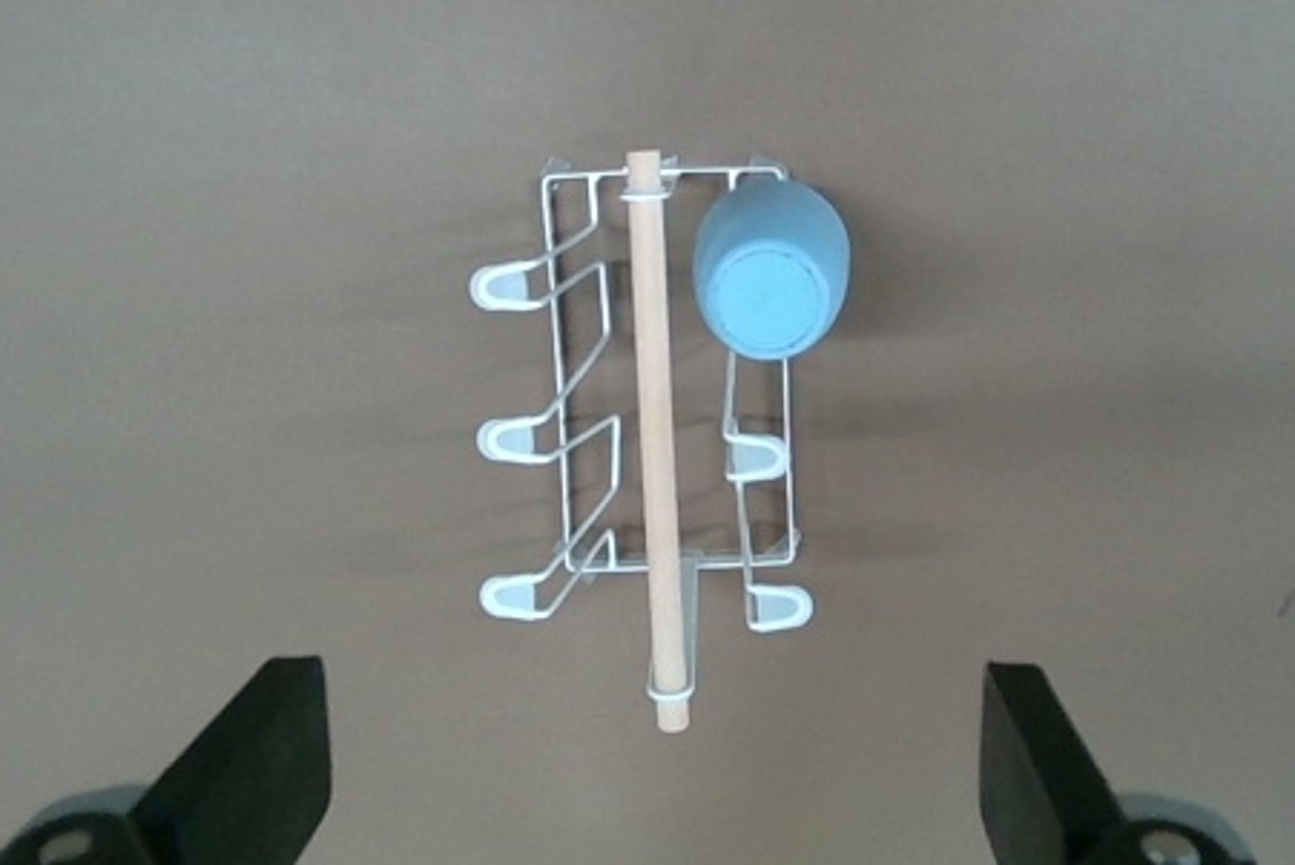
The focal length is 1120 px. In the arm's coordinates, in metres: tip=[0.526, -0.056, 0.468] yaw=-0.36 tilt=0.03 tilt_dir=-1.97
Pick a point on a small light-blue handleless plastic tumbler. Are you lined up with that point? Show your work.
Small light-blue handleless plastic tumbler: at (768, 239)
Where the gripper would land: (707, 322)
Gap right in the image ≈ 0.030 m
Gap up in the image ≈ 0.055 m
Image right, in the arm's axes = (cos(yaw), sin(yaw)) = (cos(-0.36), sin(-0.36)) = (0.936, -0.352)
Image up, in the arm's axes = (-sin(yaw), cos(yaw)) = (0.352, 0.936)
Move = gap right × image right + gap up × image up = 0.030 × (0.936, -0.352) + 0.055 × (0.352, 0.936) = (0.047, 0.041) m
New position = tip + move = (0.526, -0.056) + (0.047, 0.041) = (0.573, -0.015) m
Length of the move = √(0.047² + 0.041²) = 0.062 m
Lined up (within 0.02 m)? 0.062 ≥ 0.02, so no
